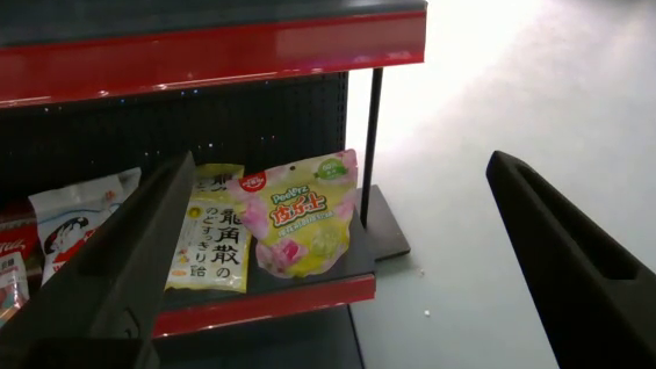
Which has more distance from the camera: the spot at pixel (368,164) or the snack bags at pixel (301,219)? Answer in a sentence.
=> That's the spot at pixel (368,164).
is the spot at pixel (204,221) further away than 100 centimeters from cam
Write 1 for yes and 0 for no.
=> 0
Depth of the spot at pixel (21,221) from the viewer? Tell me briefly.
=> Approximately 63.7 centimeters.
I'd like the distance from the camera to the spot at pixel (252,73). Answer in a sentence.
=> It's roughly 28.3 centimeters from the lens.
